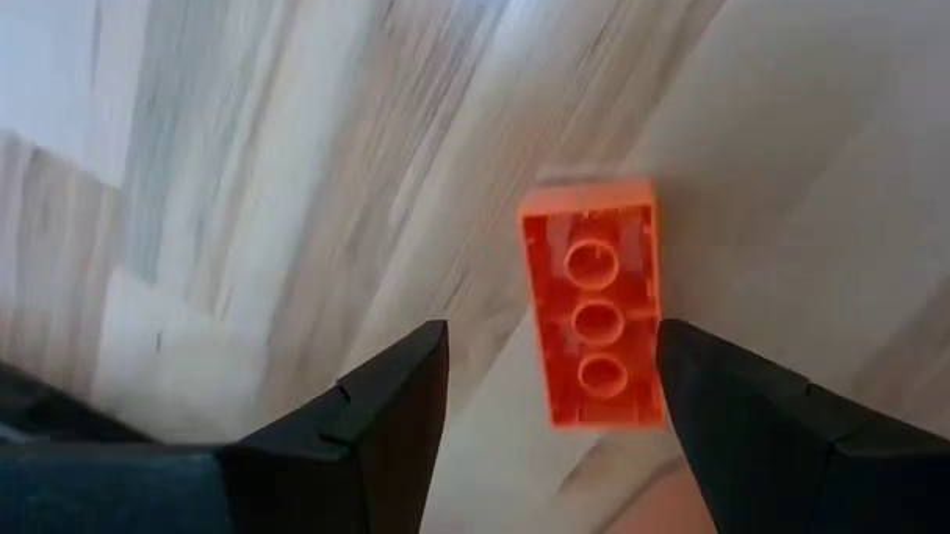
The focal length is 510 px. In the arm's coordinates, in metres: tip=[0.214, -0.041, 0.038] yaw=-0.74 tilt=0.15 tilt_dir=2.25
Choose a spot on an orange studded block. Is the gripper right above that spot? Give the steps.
Orange studded block: pixel (589, 221)
Going straight down, the gripper lands at: (557, 307)
Offset right in the image ≈ 0.007 m
Offset up in the image ≈ 0.023 m
Image right, in the arm's axes = (cos(yaw), sin(yaw)) = (cos(-0.74), sin(-0.74)) = (0.738, -0.674)
Image up, in the arm's axes = (-sin(yaw), cos(yaw)) = (0.674, 0.738)
Move = offset right · image right + offset up · image up = 0.007 · (0.738, -0.674) + 0.023 · (0.674, 0.738) = (0.021, 0.012) m
Goal = tip + move = (0.214, -0.041) + (0.021, 0.012) = (0.235, -0.029) m
Distance to move = √(0.021² + 0.012²) = 0.024 m
Lined up (within 0.02 m)? 0.024 ≥ 0.02, so no
